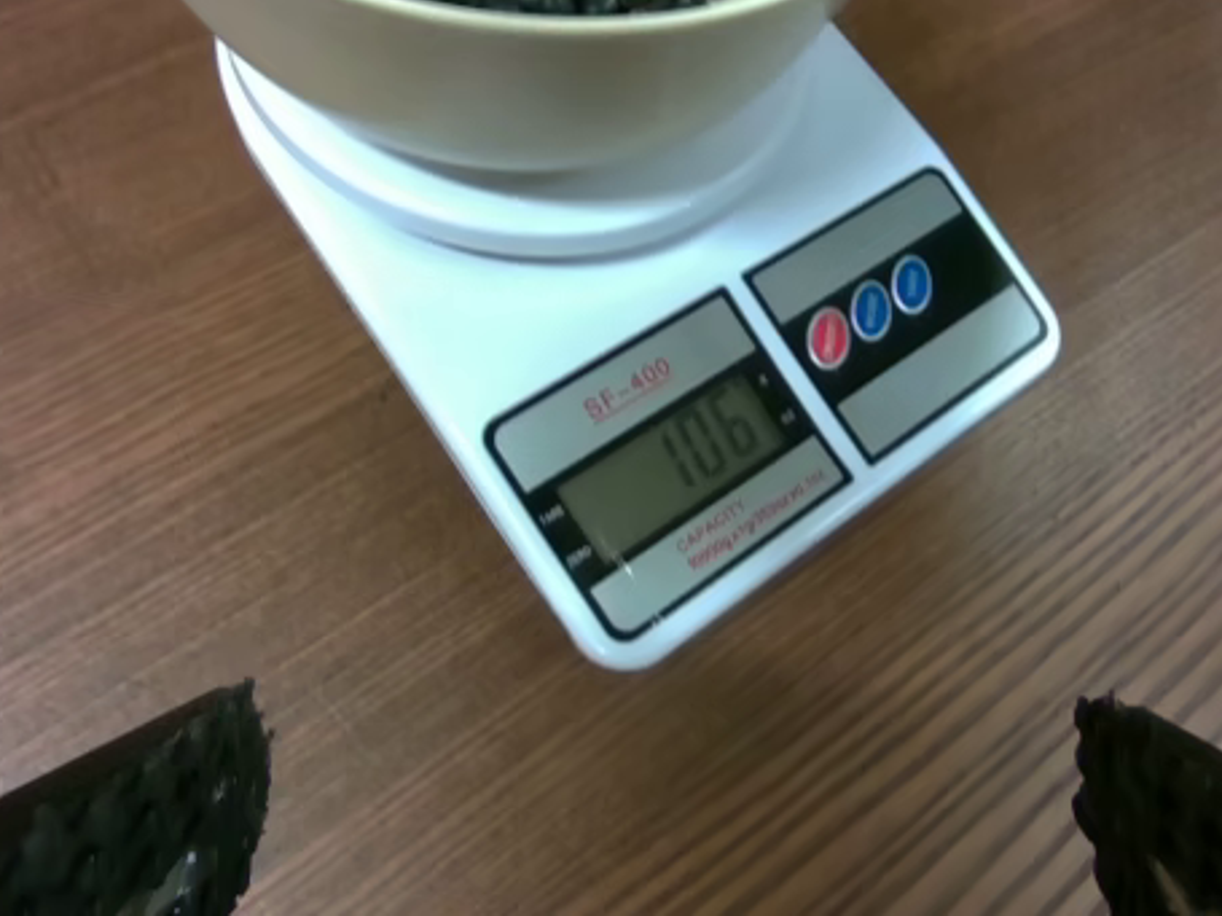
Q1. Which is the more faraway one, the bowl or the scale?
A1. the scale

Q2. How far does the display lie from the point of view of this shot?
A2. 0.200 metres

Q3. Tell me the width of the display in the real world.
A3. 0.021 metres

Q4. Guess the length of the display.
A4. 0.050 metres

